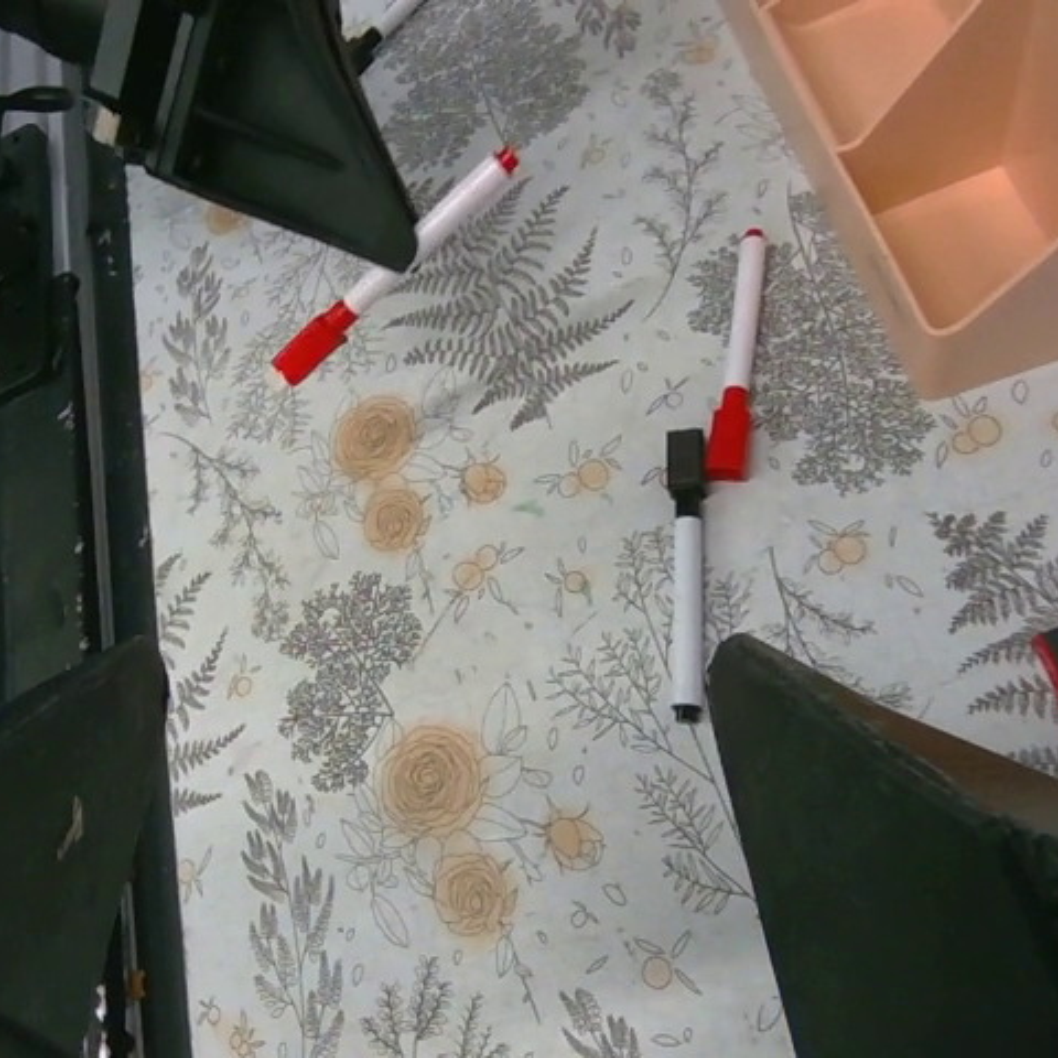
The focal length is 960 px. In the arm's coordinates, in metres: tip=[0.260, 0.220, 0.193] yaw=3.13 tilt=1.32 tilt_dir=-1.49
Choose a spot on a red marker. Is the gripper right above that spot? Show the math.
Red marker: pixel (726, 461)
Going straight down, the gripper lands at: (649, 821)
Error right in the picture ≈ 0.041 m
Error up in the picture ≈ 0.118 m
Picture right, in the arm's axes = (cos(yaw), sin(yaw)) = (cos(3.13), sin(3.13)) = (-1.000, 0.012)
Picture up, in the arm's axes = (-sin(yaw), cos(yaw)) = (-0.012, -1.000)
Move = error right × picture right + error up × picture up = 0.041 × (-1.000, 0.012) + 0.118 × (-0.012, -1.000) = (-0.042, -0.118) m
Goal = tip + move = (0.260, 0.220) + (-0.042, -0.118) = (0.218, 0.102) m
Length of the move = √((-0.042)² + (-0.118)²) = 0.125 m
Lined up (within 0.02 m)? 0.125 ≥ 0.02, so no
